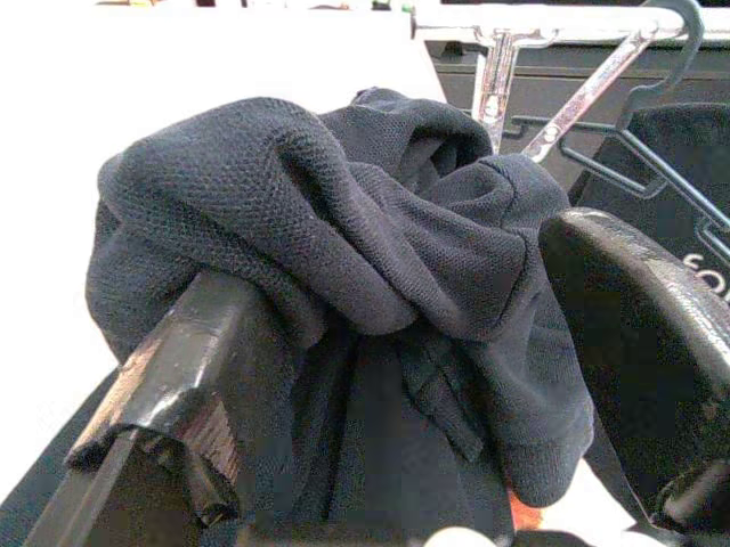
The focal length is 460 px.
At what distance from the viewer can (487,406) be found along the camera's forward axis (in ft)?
0.44

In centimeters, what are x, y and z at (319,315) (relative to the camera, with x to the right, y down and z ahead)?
(-0.7, 0.8, 8.0)

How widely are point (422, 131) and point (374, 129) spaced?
2.0 cm

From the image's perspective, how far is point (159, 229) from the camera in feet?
0.22

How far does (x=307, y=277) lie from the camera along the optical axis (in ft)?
0.24

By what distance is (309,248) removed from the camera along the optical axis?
6.9cm

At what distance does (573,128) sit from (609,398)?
0.31 meters

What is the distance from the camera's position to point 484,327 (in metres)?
0.11

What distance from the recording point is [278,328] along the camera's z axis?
0.08 metres

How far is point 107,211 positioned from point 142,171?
0.02 meters

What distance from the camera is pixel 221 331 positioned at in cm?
6.2

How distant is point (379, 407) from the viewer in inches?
5.19

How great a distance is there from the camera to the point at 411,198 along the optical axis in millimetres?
107

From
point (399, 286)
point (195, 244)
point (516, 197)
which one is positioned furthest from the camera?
point (516, 197)

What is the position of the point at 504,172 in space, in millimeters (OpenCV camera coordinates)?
(40, -27, 128)

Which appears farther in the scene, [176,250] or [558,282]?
[558,282]

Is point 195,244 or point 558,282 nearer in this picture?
point 195,244

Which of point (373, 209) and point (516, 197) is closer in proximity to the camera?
point (373, 209)

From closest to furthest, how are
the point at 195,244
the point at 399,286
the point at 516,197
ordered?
the point at 195,244, the point at 399,286, the point at 516,197

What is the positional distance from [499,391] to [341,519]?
0.05 meters

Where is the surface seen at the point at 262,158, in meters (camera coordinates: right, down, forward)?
(-0.014, -0.016, 0.065)

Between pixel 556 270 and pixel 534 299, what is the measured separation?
0.03m
